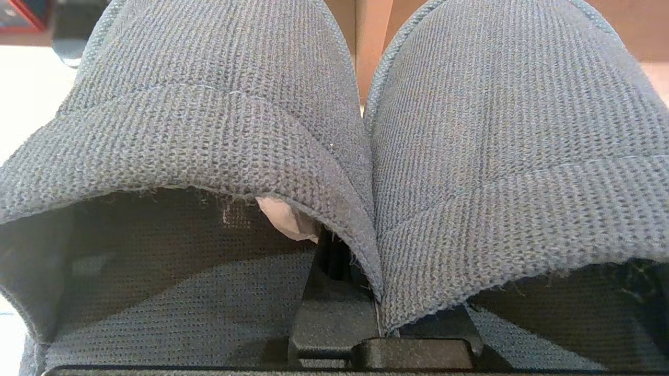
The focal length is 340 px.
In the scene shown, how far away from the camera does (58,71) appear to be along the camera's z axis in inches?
26.39

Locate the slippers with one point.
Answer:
(209, 130)
